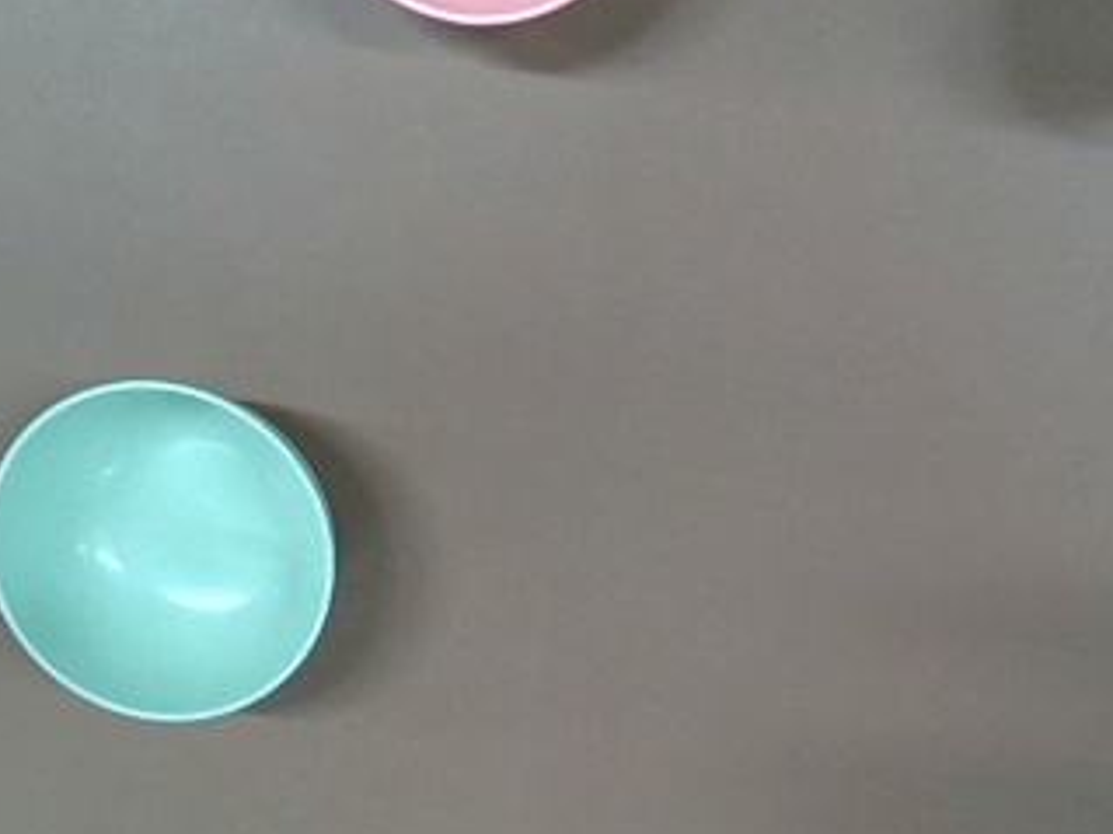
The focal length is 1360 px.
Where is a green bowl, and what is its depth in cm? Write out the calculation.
Location: (162, 542)
Opposite edges: (158, 382), (158, 720)
Span in pixels = 720 − 382 = 338 px
Real span ≈ 13.9 cm
Distance from the camera = focal length × real span ÷ span in pixels = 1360 × 13.9 ÷ 338 = 55.9 cm
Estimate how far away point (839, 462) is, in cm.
56.5
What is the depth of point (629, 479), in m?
0.568
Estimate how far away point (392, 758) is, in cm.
59.7
